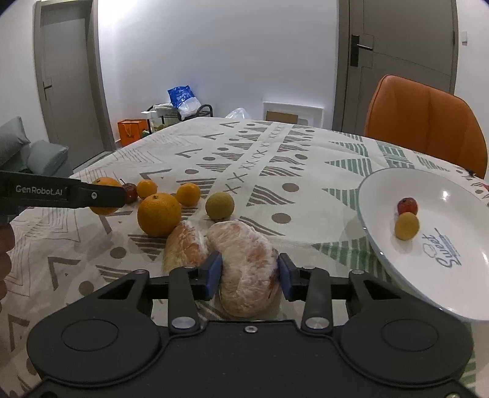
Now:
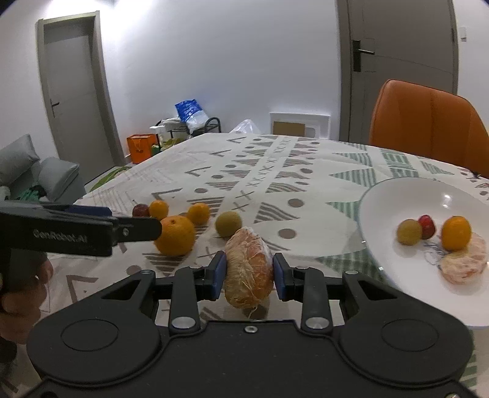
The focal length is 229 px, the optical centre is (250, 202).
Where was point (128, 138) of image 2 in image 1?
[119, 123]
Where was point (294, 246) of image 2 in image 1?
[289, 232]
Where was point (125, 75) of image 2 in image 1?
[119, 59]
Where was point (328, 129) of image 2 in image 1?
[321, 121]
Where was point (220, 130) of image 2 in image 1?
[212, 116]
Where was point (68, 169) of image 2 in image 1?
[57, 153]
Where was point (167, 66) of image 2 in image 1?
[162, 51]
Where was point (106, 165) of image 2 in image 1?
[96, 149]
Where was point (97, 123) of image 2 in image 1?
[89, 107]
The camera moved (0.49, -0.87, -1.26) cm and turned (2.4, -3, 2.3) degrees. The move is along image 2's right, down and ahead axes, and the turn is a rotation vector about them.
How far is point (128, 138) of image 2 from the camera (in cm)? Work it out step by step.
Match in image 1: (119, 123)
Lens distortion: too large to triangulate
Depth ≈ 228.7 cm
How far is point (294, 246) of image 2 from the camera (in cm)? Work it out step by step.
Match in image 1: (289, 232)
Lens distortion: small
Corrected for the turn = (289, 232) rotated by (-2.4, 3, -2.3) degrees = (303, 240)
Disparity in x = 303 − 294 = 9 px, too small to triangulate
Depth ≈ 21.3 cm
